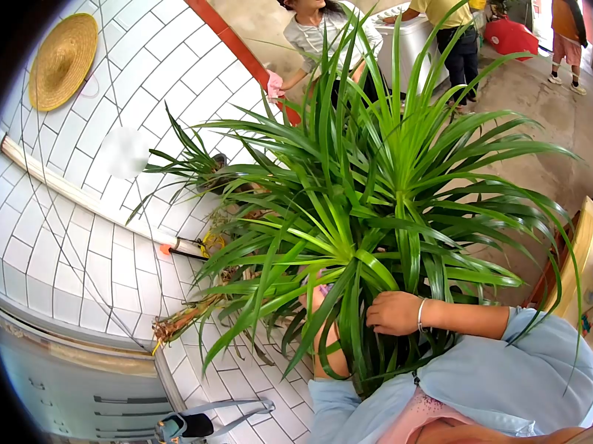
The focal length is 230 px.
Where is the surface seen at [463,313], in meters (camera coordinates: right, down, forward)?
(0.272, 0.151, 0.280)

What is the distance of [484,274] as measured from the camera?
0.35m

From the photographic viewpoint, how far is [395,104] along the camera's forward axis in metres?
0.40

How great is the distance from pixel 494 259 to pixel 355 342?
54.77 inches

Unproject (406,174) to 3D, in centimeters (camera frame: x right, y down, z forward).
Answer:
(24.5, -11.3, 46.8)

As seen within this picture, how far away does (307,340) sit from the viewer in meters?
0.32

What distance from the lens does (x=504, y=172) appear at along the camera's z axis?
4.045 feet

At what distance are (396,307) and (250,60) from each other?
4.120 feet

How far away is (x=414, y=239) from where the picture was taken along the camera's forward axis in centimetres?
39.3

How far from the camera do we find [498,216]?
0.30 metres

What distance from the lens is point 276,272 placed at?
380 millimetres

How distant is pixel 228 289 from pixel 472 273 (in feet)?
1.68

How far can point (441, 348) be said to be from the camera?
0.31 meters

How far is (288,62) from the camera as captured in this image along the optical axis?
1.39 m

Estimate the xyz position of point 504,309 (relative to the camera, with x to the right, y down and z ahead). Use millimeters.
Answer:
(345, 146, 243)

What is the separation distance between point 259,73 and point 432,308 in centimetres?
128.8

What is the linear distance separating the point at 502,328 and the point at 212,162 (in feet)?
3.79
